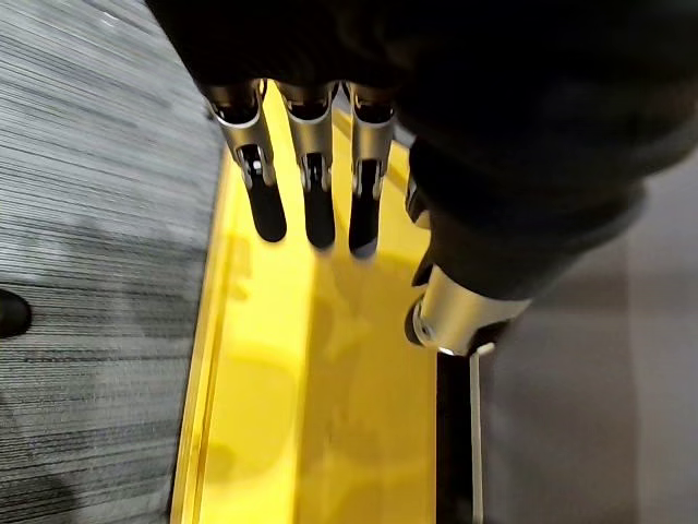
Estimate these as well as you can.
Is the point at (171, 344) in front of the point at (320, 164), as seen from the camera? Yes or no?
no

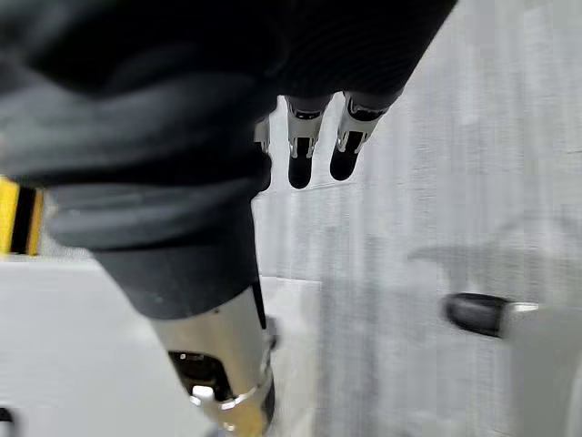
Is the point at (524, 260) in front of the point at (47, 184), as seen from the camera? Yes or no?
no

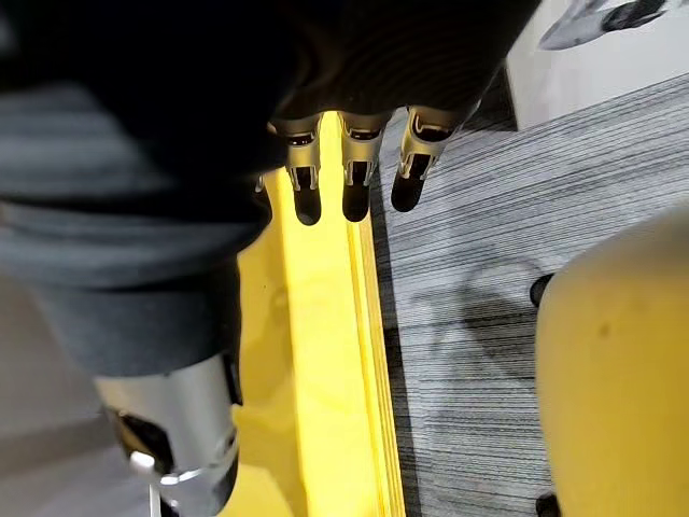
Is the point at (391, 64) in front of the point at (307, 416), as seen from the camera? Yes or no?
yes

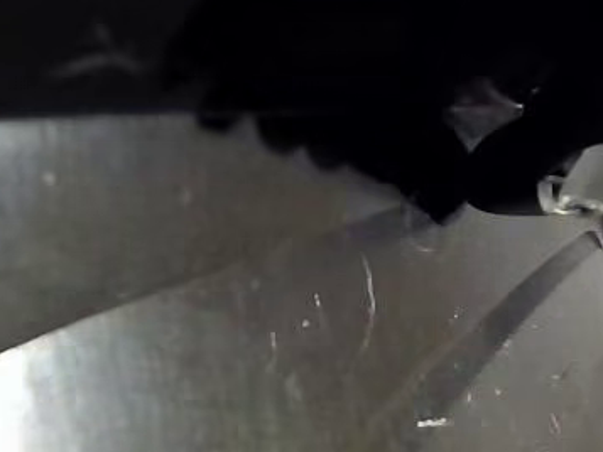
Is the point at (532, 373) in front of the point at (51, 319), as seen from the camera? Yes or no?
no

